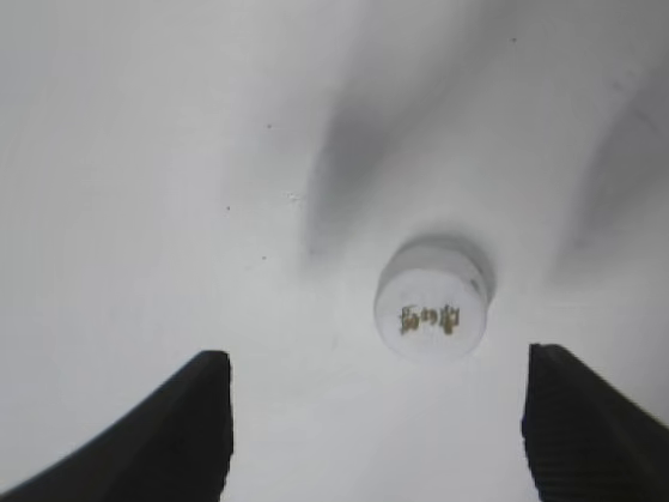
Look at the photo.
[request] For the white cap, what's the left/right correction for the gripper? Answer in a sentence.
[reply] In the left-right direction, the white cap is displaced from the claw by 14 millimeters right.
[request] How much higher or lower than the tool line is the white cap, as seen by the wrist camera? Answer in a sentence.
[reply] Seen from the wrist camera, the white cap sits off the gripper axis vertically, at 5 millimeters up.
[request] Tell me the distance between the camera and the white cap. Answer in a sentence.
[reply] The white cap sits 144 millimeters from the camera.
